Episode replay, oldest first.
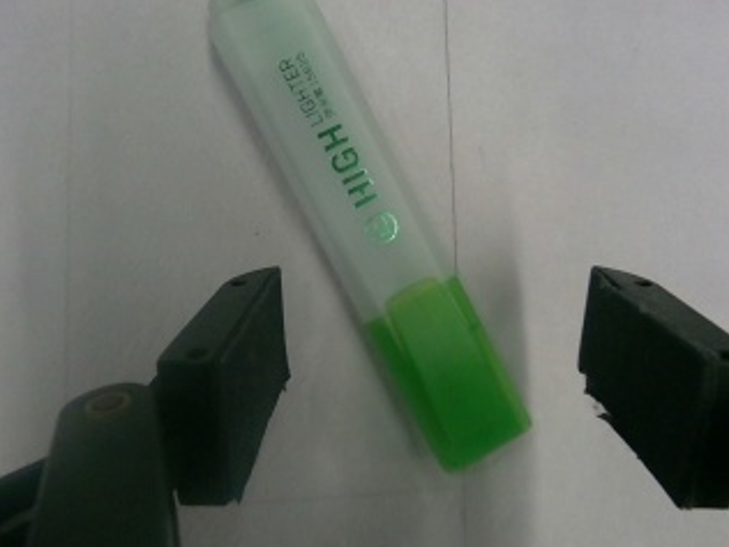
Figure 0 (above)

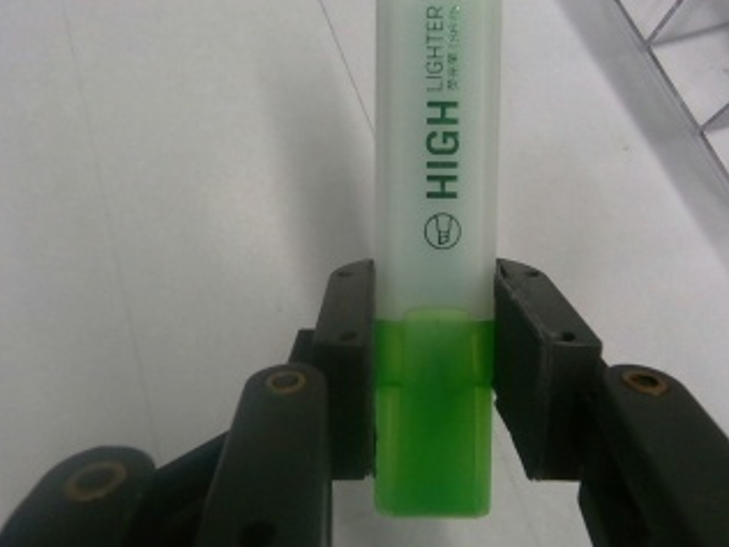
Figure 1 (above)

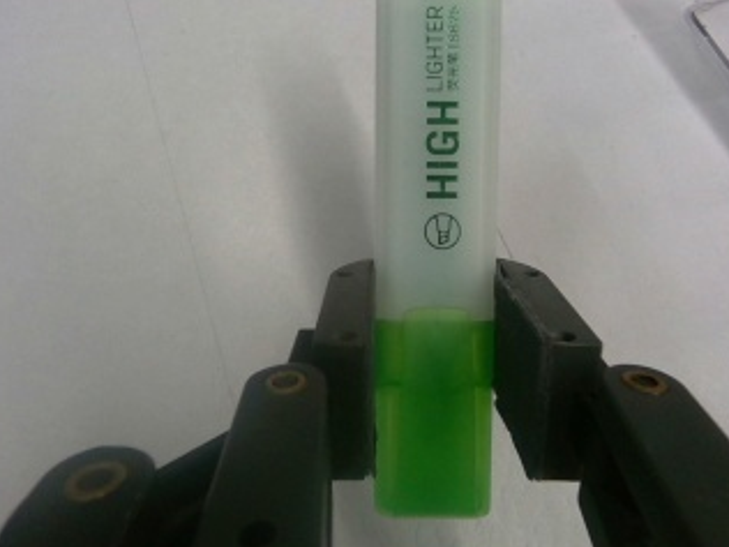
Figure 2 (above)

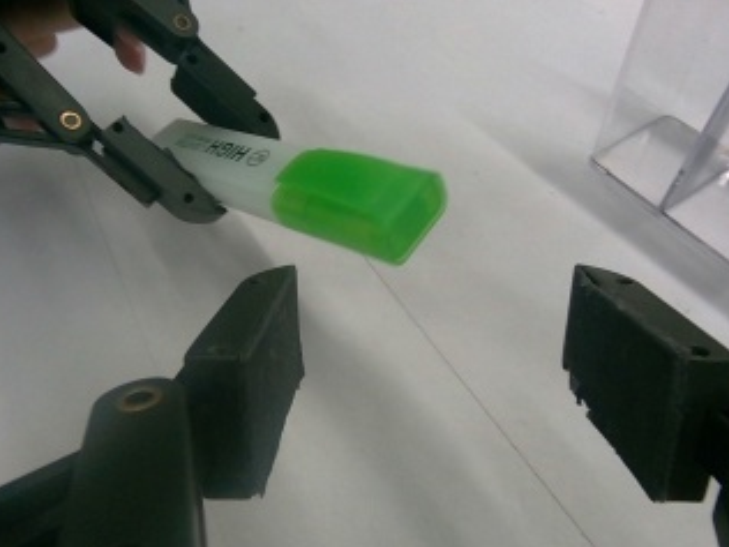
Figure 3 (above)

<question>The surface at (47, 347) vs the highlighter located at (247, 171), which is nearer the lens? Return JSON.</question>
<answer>{"answer": "highlighter located at (247, 171)"}</answer>
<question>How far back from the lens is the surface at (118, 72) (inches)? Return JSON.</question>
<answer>{"answer_in": 12.3}</answer>
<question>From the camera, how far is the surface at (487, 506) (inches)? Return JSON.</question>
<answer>{"answer_in": 6.0}</answer>
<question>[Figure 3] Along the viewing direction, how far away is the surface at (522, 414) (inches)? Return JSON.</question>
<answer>{"answer_in": 6.6}</answer>
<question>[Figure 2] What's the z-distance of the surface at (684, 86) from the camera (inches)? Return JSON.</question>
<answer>{"answer_in": 7.3}</answer>
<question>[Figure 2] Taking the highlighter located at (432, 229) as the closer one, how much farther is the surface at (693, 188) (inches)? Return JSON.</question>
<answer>{"answer_in": 3.5}</answer>
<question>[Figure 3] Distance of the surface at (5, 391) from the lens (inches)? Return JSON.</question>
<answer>{"answer_in": 7.6}</answer>
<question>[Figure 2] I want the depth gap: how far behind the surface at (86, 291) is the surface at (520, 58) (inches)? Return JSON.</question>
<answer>{"answer_in": 1.5}</answer>
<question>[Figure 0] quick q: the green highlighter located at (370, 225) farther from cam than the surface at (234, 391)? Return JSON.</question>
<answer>{"answer": true}</answer>
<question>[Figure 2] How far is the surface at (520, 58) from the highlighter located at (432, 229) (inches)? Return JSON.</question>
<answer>{"answer_in": 5.4}</answer>
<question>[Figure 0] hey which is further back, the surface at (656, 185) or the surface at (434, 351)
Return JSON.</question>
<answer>{"answer": "surface at (656, 185)"}</answer>
